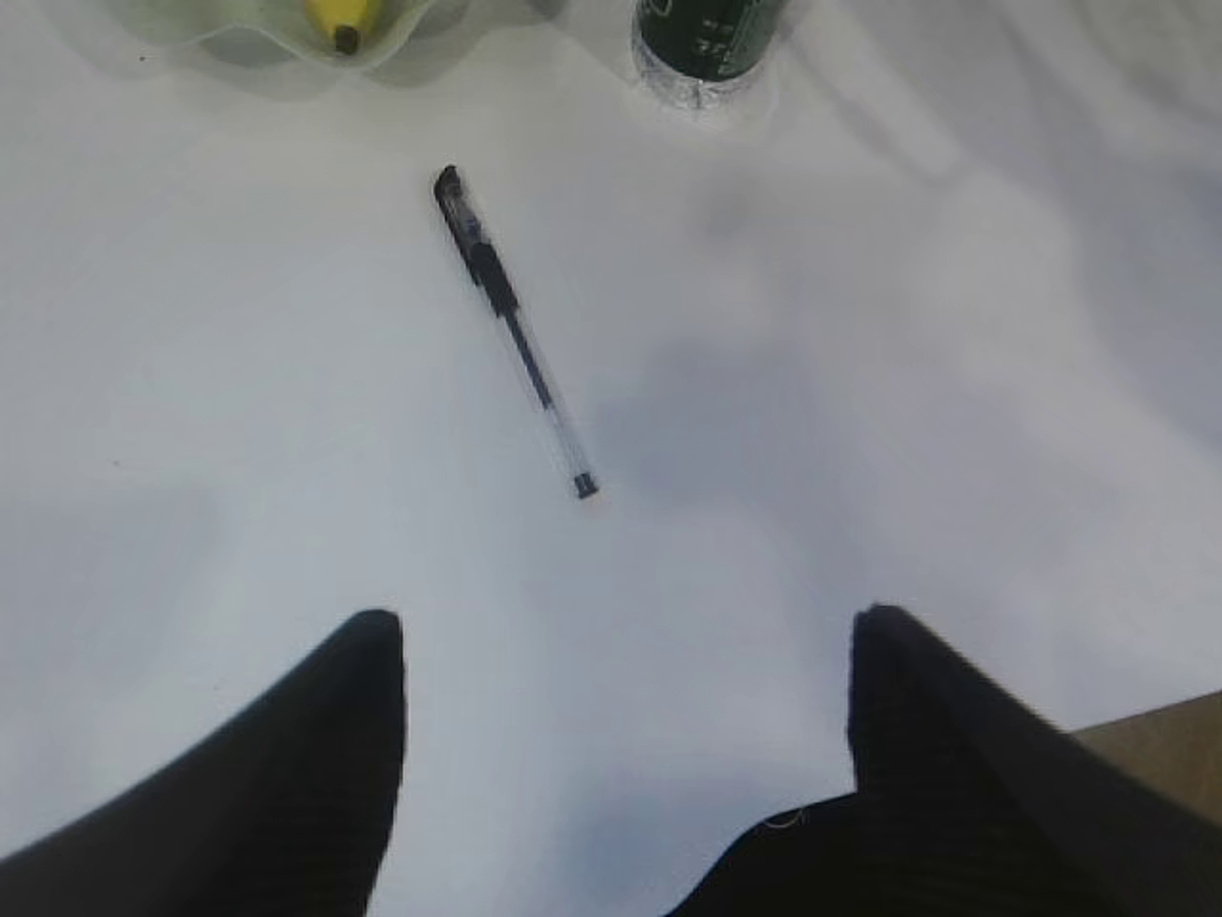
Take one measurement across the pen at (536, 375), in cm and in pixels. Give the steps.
Real size ≈ 14.8 cm
Edge pixels: (441, 176), (593, 493)
Size in pixels = √((593 − 441)² + (493 − 176)²) = 352 px
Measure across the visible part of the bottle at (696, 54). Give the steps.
Real size ≈ 5.7 cm
Edge pixels: (634, 54), (764, 54)
Size in pixels = 764 − 634 = 130 px
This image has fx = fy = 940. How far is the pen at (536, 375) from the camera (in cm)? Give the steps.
Depth = focal length × real size / size in pixels = 940 × 14.8 / 352 = 39.5 cm
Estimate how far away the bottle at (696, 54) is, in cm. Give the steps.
Depth = focal length × real size / size in pixels = 940 × 5.7 / 130 = 41.2 cm
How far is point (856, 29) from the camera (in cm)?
45.2
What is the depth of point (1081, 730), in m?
0.383
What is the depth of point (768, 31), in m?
0.383
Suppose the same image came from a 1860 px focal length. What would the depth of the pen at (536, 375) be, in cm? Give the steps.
Depth = focal length × real size / size in pixels = 1860 × 14.8 / 352 = 78.2 cm
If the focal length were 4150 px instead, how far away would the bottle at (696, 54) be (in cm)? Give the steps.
Depth = focal length × real size / size in pixels = 4150 × 5.7 / 130 = 182.0 cm
